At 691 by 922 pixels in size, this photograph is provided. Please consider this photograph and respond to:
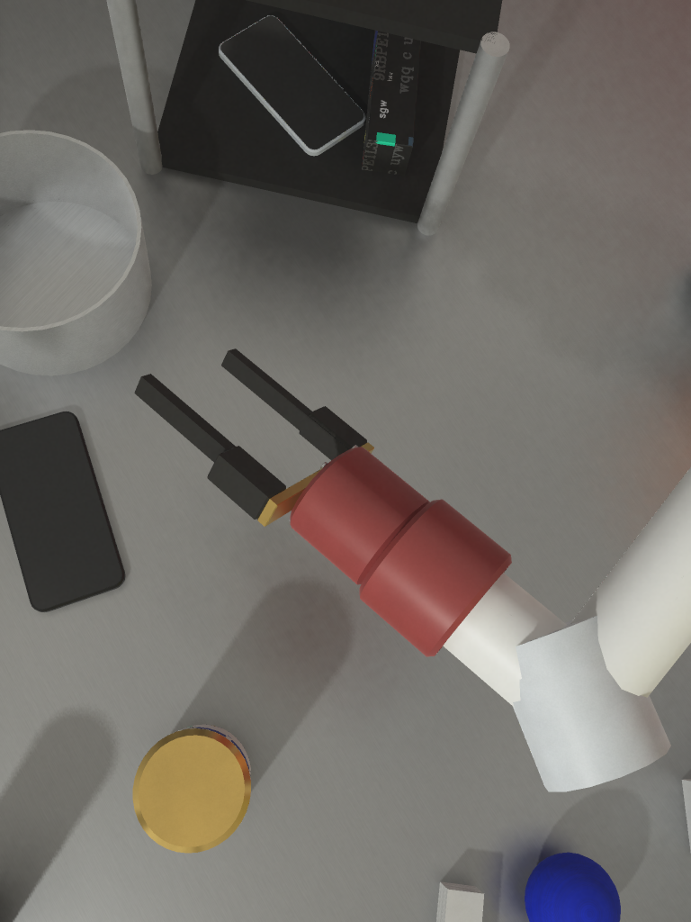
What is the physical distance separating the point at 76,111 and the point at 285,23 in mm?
215

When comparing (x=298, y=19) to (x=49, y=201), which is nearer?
(x=49, y=201)

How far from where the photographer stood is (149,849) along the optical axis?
2.063 feet

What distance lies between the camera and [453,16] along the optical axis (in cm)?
57.6

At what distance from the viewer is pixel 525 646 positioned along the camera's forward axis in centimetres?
43.1

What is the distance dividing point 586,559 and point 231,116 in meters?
0.51

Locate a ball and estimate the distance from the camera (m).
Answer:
[570, 891], 0.593 m

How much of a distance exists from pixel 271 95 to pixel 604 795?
0.67m

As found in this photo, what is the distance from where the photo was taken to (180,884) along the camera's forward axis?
625mm

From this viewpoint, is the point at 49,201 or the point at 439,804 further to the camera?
the point at 49,201

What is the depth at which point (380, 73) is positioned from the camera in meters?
0.77

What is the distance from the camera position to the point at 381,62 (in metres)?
0.77

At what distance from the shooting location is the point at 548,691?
0.42 m

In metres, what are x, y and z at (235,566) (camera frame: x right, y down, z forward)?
(-0.088, 0.085, 0.690)

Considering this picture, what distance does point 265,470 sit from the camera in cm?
46.0

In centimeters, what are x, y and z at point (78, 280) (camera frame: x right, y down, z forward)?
(-22.9, -15.5, 73.8)

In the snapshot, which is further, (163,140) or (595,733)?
(163,140)

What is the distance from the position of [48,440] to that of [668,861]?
588 mm
